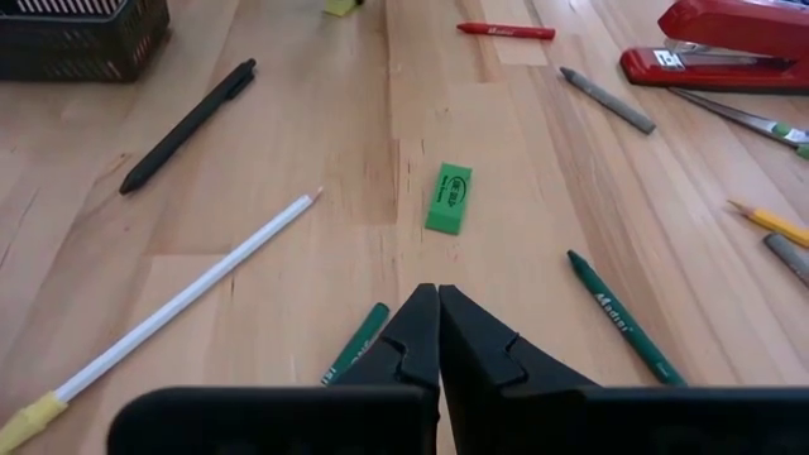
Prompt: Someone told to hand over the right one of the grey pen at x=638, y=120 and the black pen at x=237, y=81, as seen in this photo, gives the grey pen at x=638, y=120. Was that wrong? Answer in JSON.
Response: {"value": "no"}

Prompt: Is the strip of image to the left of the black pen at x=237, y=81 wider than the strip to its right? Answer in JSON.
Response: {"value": "no"}

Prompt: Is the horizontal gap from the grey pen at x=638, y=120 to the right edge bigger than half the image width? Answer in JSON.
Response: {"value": "no"}

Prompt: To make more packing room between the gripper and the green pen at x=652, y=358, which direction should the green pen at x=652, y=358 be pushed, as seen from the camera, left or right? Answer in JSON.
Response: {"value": "right"}

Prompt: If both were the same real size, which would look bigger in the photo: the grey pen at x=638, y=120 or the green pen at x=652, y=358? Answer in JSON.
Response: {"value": "the green pen"}

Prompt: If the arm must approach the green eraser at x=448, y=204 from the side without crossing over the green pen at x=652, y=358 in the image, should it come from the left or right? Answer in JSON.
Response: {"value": "left"}

